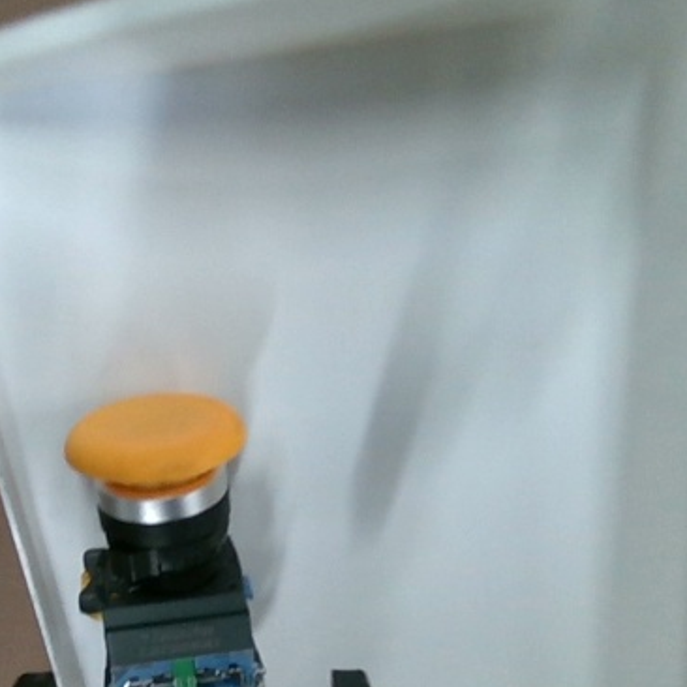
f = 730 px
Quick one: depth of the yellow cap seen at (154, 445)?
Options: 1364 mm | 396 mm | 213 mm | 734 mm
213 mm
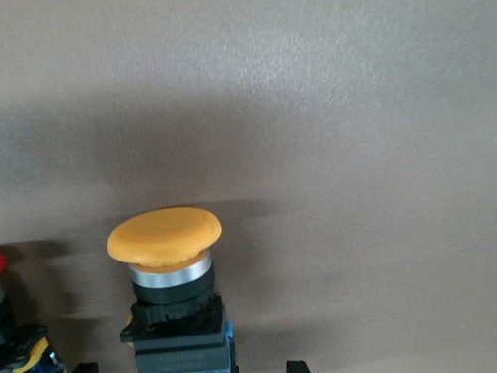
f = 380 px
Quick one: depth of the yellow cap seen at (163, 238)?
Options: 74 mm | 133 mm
133 mm
